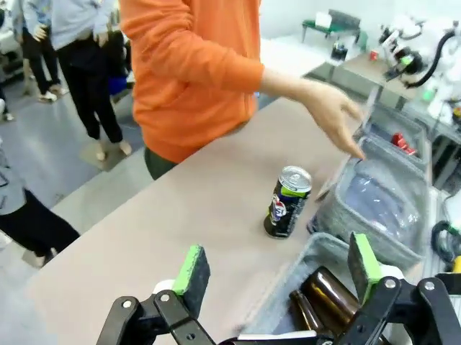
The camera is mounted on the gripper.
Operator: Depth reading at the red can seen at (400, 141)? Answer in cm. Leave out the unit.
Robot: 70.9
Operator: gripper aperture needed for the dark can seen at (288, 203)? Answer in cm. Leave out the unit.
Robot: 5.5
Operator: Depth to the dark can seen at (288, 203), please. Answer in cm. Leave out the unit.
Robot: 42.3
